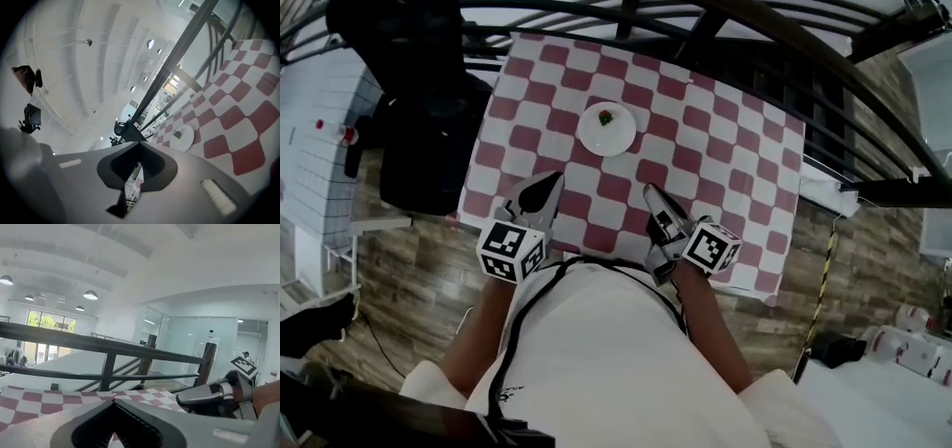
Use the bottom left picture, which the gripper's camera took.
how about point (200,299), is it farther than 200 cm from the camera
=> Yes.
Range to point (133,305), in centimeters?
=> It's roughly 400.3 cm from the lens.
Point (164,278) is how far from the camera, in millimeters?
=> Close to 2942 mm.
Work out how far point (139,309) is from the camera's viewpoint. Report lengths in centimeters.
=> 403.0 cm or so.
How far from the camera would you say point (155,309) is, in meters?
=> I'd say 4.753 m.
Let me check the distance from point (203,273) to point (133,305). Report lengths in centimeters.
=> Straight line: 243.7 cm.
